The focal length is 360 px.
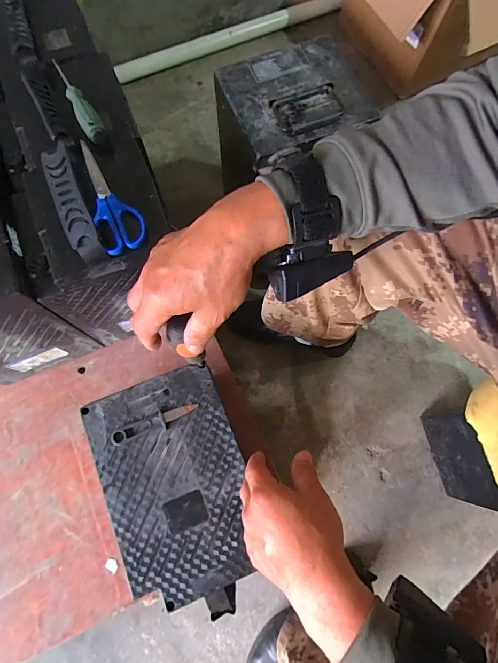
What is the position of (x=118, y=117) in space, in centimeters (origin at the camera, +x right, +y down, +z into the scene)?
(-16.7, -27.4, 46.2)

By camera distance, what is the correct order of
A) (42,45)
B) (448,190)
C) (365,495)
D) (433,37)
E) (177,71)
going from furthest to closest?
(177,71) > (433,37) > (365,495) > (42,45) > (448,190)

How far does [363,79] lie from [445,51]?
0.600 ft

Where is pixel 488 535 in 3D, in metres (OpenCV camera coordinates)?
(0.450, 0.384, 0.680)

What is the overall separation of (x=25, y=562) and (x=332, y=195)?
679 mm

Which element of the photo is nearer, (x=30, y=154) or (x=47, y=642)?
(x=30, y=154)

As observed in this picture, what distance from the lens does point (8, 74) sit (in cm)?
47.0

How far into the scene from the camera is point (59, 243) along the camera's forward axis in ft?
1.344

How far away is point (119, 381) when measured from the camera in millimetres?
628

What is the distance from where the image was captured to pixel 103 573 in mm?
557

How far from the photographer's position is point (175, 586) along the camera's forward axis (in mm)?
421

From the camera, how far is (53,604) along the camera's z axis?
1.793ft

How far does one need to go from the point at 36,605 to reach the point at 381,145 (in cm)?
74.4

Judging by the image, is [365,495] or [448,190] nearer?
[448,190]

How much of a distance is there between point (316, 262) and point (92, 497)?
1.734 feet

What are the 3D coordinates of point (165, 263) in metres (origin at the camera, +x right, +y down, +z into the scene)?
(-0.064, -0.052, 0.278)

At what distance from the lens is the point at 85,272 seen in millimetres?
415

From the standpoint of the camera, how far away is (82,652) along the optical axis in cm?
61.5

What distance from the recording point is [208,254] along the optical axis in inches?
10.41

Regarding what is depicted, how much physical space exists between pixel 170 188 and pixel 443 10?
681mm

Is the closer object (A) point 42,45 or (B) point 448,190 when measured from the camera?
(B) point 448,190

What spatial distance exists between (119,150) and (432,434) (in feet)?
2.326

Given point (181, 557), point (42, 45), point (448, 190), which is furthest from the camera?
point (42, 45)
